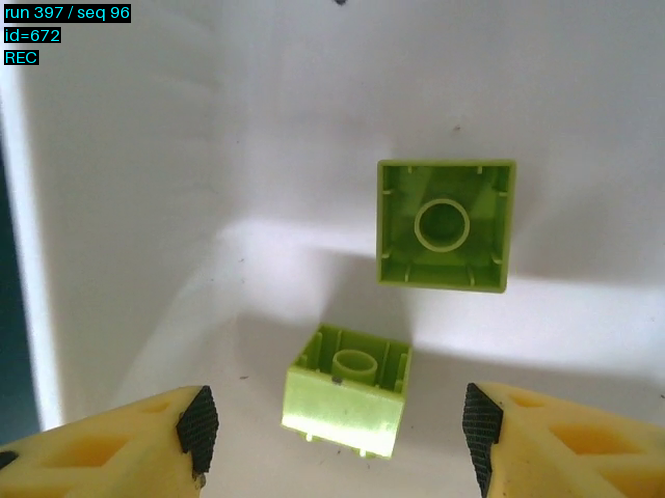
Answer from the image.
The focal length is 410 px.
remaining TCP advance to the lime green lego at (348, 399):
0.008 meters
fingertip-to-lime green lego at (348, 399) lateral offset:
right by 0.002 meters
